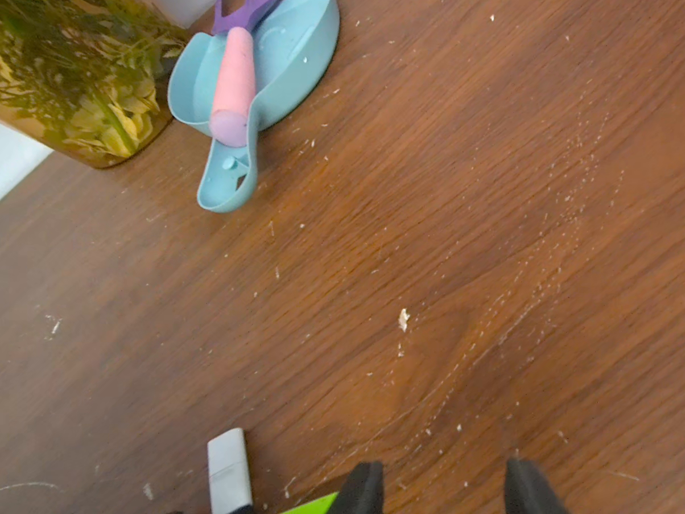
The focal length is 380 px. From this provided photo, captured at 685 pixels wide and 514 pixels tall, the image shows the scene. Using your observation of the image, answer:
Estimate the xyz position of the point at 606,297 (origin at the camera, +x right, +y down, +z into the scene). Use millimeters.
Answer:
(114, 16, 145)

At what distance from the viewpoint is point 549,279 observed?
161mm

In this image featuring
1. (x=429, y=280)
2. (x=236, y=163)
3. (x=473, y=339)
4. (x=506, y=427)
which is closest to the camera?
(x=506, y=427)

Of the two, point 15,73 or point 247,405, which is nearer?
point 247,405

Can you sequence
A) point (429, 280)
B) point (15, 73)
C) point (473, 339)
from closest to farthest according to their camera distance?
1. point (473, 339)
2. point (429, 280)
3. point (15, 73)

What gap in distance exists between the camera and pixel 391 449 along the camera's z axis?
6.79 inches

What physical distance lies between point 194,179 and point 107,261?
0.094 m

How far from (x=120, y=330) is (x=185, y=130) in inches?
6.51

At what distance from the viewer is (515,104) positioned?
0.679ft

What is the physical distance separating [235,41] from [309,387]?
0.824 feet

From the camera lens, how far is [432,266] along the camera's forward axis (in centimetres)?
19.6

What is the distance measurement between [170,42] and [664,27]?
378 millimetres

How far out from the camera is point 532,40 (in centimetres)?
21.8

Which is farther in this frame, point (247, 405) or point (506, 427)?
point (247, 405)

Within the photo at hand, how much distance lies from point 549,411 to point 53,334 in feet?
1.214

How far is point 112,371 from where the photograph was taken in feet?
0.984

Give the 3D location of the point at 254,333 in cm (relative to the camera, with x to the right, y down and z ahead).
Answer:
(-4.9, 4.3, 24.4)

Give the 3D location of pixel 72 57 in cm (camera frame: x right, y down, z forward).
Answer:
(-19.3, -13.7, 34.0)

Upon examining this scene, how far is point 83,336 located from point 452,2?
35.4 centimetres

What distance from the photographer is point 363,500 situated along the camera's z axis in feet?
0.280

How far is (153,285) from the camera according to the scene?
1.027 ft

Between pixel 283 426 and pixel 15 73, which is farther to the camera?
pixel 15 73

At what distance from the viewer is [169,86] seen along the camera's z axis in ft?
1.161
